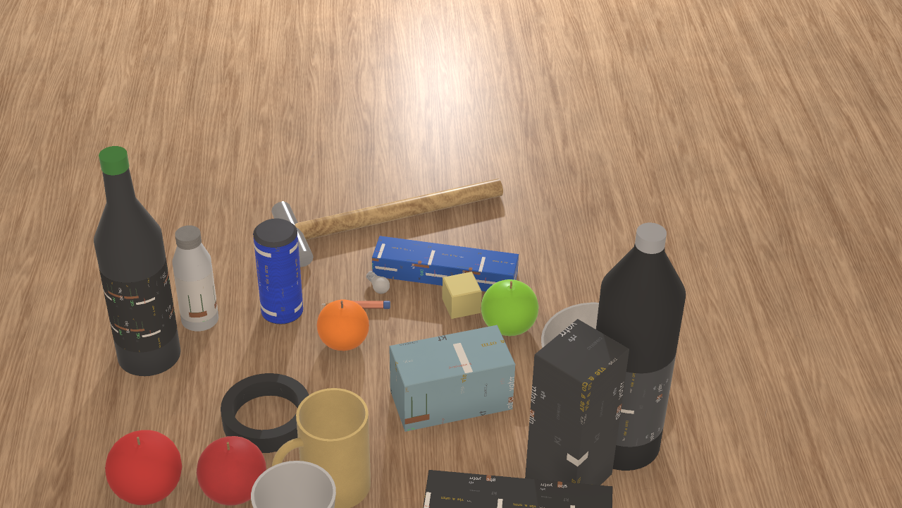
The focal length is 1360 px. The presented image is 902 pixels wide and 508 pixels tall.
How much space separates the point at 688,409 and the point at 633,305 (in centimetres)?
27.6

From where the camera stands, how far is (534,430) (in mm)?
1452

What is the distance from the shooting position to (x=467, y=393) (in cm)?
155.2

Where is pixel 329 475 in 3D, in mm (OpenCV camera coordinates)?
(-123, 224, 1369)

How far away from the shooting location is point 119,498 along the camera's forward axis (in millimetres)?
1484

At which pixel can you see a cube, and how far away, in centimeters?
(461, 295), 168.7 centimeters

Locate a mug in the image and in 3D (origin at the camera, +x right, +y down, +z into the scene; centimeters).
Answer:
(335, 454), at (-12.1, 20.9, 141.7)

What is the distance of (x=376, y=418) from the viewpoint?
1.579m

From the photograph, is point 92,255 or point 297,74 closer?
point 92,255

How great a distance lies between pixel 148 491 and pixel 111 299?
0.241m

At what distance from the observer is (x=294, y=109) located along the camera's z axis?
2058 mm

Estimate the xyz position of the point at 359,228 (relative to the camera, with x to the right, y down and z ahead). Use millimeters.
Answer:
(-124, -35, 1844)

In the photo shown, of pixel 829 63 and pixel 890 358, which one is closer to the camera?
pixel 890 358

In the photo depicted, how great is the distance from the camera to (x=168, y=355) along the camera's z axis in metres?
1.624

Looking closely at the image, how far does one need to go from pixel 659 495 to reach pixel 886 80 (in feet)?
3.148

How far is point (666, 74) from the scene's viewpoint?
2147 mm

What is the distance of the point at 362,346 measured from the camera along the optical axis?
1.671 metres

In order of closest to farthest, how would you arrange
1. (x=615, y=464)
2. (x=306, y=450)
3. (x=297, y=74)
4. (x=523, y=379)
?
(x=306, y=450), (x=615, y=464), (x=523, y=379), (x=297, y=74)

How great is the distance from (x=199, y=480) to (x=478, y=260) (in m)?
0.482
